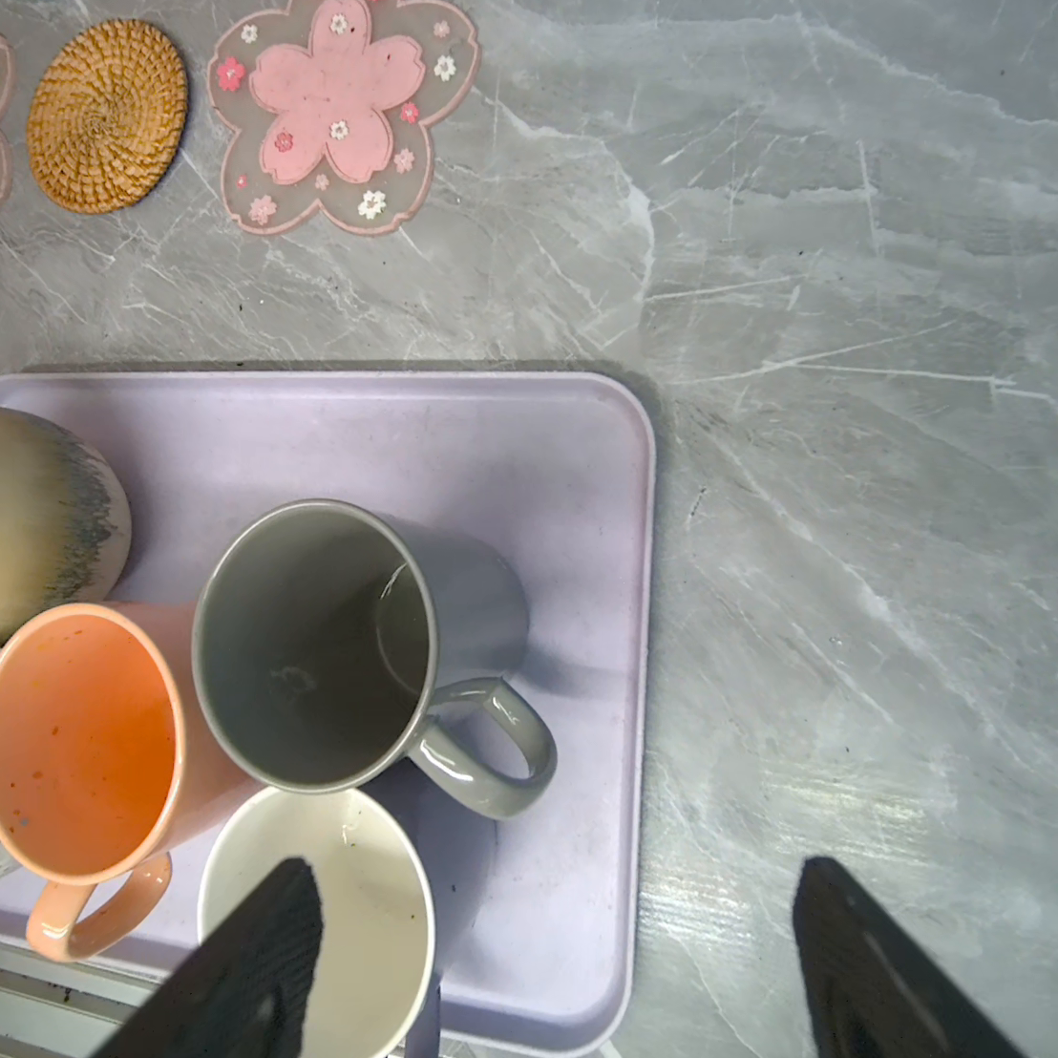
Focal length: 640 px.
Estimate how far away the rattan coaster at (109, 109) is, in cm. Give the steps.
Physical size ~ 10.8 cm
Edges: (78, 212), (135, 20)
Size in pixels = sqrt((135 - 78)**2 + (212 - 20)**2) = 200 px
Depth = focal length * physical size / size in pixels = 640 * 10.8 / 200 = 34.6 cm
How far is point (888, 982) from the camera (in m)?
0.070
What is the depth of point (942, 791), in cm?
25.7
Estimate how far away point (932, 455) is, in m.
0.269
